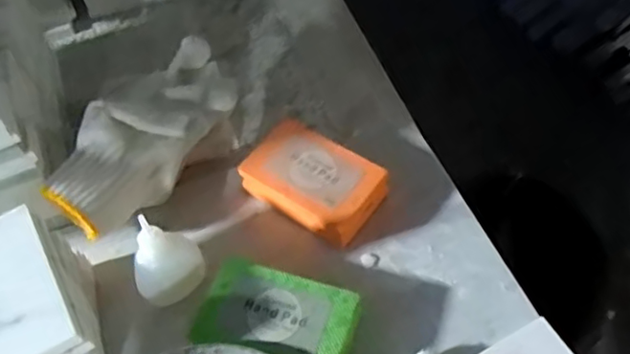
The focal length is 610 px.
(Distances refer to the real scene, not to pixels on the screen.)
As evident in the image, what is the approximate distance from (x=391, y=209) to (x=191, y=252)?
144 mm

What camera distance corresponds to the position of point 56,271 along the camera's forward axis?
1.153ft

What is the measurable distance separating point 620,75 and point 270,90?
116.9 centimetres

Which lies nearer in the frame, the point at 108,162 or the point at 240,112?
the point at 108,162

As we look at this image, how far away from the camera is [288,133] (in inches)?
17.65

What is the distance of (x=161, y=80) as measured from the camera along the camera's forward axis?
1.554ft

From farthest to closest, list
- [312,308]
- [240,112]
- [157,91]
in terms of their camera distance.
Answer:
1. [240,112]
2. [157,91]
3. [312,308]

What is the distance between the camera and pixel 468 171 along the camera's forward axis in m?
1.65

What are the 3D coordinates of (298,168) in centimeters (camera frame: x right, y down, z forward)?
(-1.2, -0.6, 42.8)

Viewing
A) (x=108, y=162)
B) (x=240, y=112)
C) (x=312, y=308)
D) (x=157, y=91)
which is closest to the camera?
(x=312, y=308)

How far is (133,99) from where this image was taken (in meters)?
0.46

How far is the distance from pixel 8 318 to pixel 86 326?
0.04 meters

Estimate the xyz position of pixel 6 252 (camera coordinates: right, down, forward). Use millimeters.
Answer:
(-178, 43, 349)

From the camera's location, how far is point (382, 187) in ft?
1.38

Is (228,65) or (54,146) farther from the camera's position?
(228,65)

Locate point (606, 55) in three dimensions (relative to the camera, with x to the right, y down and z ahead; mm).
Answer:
(681, -283, 1414)

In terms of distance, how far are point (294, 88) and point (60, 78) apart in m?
0.22

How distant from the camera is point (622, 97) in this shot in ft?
4.70

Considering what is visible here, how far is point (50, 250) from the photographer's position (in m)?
0.36

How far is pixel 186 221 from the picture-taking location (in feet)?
1.48

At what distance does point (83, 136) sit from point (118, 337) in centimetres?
13.9

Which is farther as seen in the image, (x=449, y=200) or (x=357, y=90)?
(x=357, y=90)

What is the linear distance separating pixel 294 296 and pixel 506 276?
143mm
